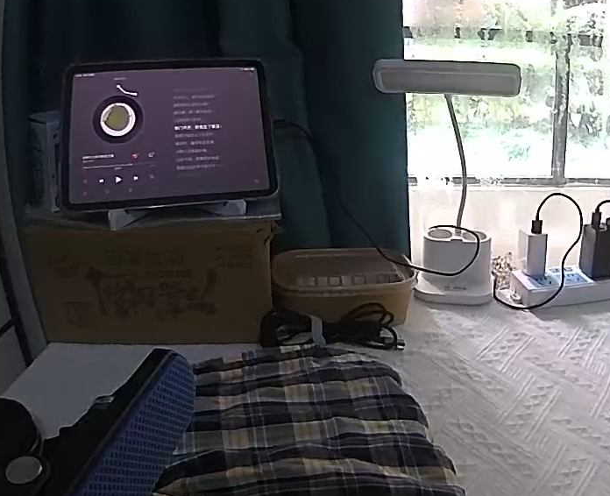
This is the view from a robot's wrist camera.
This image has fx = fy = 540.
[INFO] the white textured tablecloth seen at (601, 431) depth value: 0.396 m
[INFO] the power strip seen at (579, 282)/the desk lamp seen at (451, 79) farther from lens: the power strip
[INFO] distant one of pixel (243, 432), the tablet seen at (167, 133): the tablet seen at (167, 133)
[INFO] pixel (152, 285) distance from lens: 0.556 m
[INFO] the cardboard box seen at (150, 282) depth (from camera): 0.556 m
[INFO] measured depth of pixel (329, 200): 0.675 m
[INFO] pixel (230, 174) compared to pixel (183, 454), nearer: pixel (183, 454)
